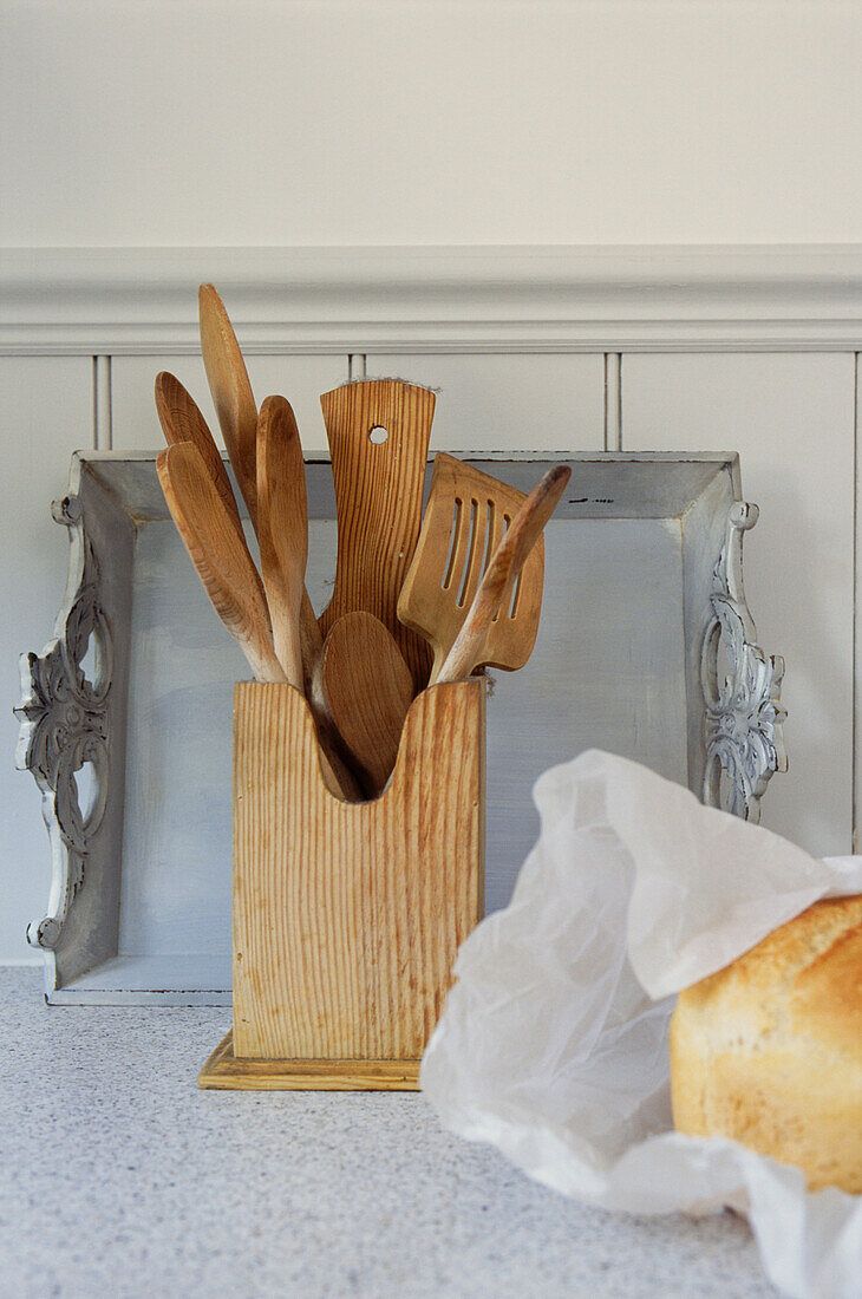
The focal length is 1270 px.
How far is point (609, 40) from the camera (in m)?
0.77
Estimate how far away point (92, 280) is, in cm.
76.6
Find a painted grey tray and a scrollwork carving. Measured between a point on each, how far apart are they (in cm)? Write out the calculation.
Painted grey tray: pixel (180, 676), depth ≈ 75.1 cm
Scrollwork carving: pixel (66, 726), depth ≈ 70.1 cm
Difference across the image ≈ 5.9 cm
Depth difference = 75.1 - 70.1 = 5.0 cm
Straight-line distance = √(difference across the image² + depth difference²) = √(5.9² + 5.0²) = 7.7 cm
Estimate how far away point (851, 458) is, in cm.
77.0
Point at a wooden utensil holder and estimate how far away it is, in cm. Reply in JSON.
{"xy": [347, 893], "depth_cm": 56.7}
